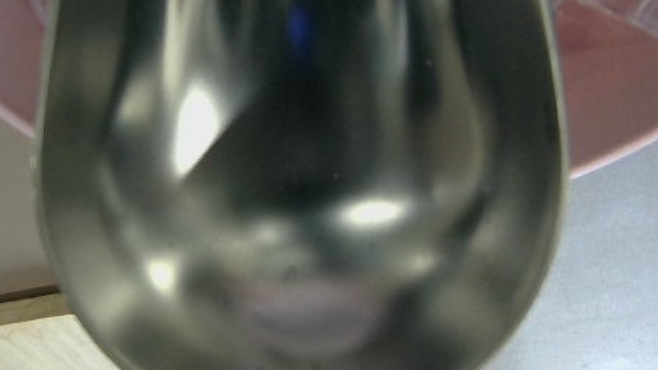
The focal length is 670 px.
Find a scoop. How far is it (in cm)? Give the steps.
Pixel: (302, 142)
Opposite edges: (42, 100), (559, 100)
Size in the image = 559 - 42 = 517 px
Real size ≈ 10.0 cm
Depth = focal length * real size / size in the image = 670 * 10.0 / 517 = 13.0 cm
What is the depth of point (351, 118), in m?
0.14
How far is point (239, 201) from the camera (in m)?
0.14
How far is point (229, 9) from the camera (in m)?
0.14
